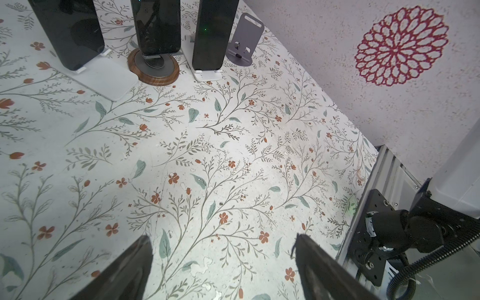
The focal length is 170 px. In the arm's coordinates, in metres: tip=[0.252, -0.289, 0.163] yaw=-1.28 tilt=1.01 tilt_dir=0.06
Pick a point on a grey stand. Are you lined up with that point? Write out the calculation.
Grey stand: at (240, 48)
Where the gripper would land if lowered vertically: (182, 247)
Error right in the image: about 0.088 m
Error up in the image: about 0.396 m
Image right, in the arm's axes = (cos(yaw), sin(yaw)) = (cos(-1.28), sin(-1.28)) = (0.287, -0.958)
Image up, in the arm's axes = (-sin(yaw), cos(yaw)) = (0.958, 0.287)
Move = error right * image right + error up * image up = 0.088 * (0.287, -0.958) + 0.396 * (0.958, 0.287) = (0.405, 0.029) m
New position = tip + move = (0.252, -0.289) + (0.405, 0.029) = (0.657, -0.260) m
Length of the move = sqrt(0.405^2 + 0.029^2) = 0.406 m
Lined up (within 0.02 m)? 0.406 >= 0.02, so no
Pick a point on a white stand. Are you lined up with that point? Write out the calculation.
White stand: at (102, 75)
Where the gripper would land if lowered vertically: (182, 247)
Error right in the image: about -0.158 m
Error up in the image: about 0.234 m
Image right, in the arm's axes = (cos(yaw), sin(yaw)) = (cos(-1.28), sin(-1.28)) = (0.287, -0.958)
Image up, in the arm's axes = (-sin(yaw), cos(yaw)) = (0.958, 0.287)
Move = error right * image right + error up * image up = -0.158 * (0.287, -0.958) + 0.234 * (0.958, 0.287) = (0.179, 0.219) m
New position = tip + move = (0.252, -0.289) + (0.179, 0.219) = (0.431, -0.070) m
Length of the move = sqrt(0.179^2 + 0.219^2) = 0.283 m
Lined up (within 0.02 m)? 0.283 >= 0.02, so no
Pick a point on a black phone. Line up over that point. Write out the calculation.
Black phone: at (155, 14)
Where the gripper would land if lowered vertically: (182, 247)
Error right in the image: about -0.086 m
Error up in the image: about 0.281 m
Image right, in the arm's axes = (cos(yaw), sin(yaw)) = (cos(-1.28), sin(-1.28)) = (0.287, -0.958)
Image up, in the arm's axes = (-sin(yaw), cos(yaw)) = (0.958, 0.287)
Move = error right * image right + error up * image up = -0.086 * (0.287, -0.958) + 0.281 * (0.958, 0.287) = (0.245, 0.163) m
New position = tip + move = (0.252, -0.289) + (0.245, 0.163) = (0.497, -0.126) m
Length of the move = sqrt(0.245^2 + 0.163^2) = 0.294 m
Lined up already (within 0.02 m)? 0.294 >= 0.02, so no
